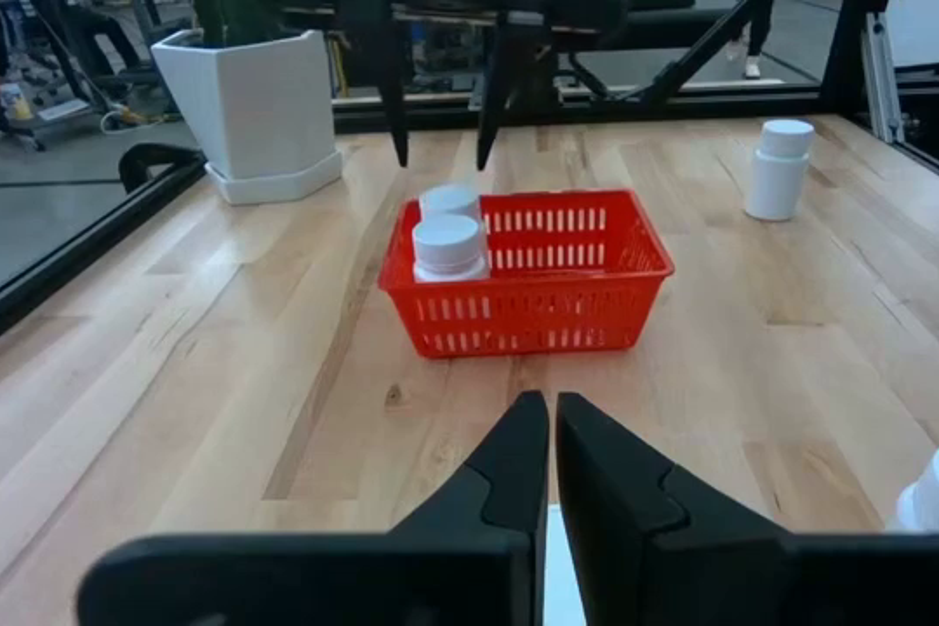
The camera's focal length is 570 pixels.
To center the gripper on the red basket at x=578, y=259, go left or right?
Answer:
Right
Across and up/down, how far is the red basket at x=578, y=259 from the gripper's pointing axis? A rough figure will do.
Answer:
4 cm to the right / 4 cm down
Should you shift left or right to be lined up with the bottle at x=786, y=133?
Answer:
Right
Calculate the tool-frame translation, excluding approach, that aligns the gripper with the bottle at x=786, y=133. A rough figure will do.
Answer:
20 cm to the right / 4 cm up
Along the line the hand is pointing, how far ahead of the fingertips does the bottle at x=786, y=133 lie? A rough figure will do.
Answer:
About 35 cm
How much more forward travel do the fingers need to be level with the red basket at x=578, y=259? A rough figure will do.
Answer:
About 29 cm
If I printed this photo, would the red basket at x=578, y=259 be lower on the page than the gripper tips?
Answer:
No
